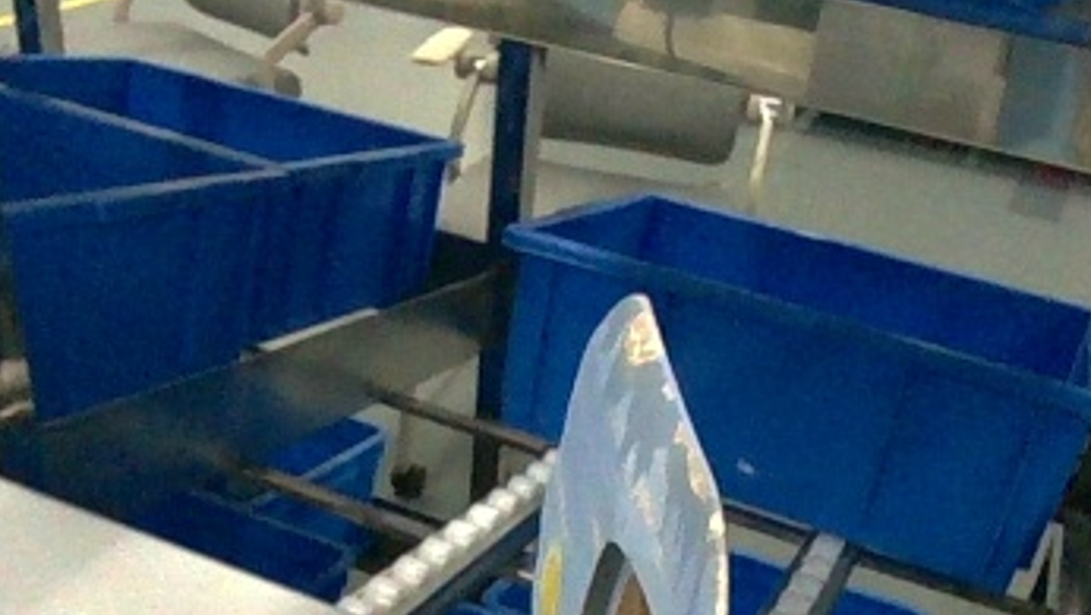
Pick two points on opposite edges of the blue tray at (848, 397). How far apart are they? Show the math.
True size ≈ 42.5 cm
Edge pixels: (515, 308), (1075, 459)
Apparent size = sqrt((1075 - 515)^2 + (459 - 308)^2) = 580 px
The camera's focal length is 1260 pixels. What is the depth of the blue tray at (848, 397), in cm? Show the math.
Depth = focal length * true size / apparent size = 1260 * 42.5 / 580 = 92.3 cm
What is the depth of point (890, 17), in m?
0.378
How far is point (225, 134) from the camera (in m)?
1.329
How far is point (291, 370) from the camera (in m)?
0.980
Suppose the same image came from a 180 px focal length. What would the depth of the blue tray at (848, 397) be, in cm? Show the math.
Depth = focal length * true size / apparent size = 180 * 42.5 / 580 = 13.2 cm
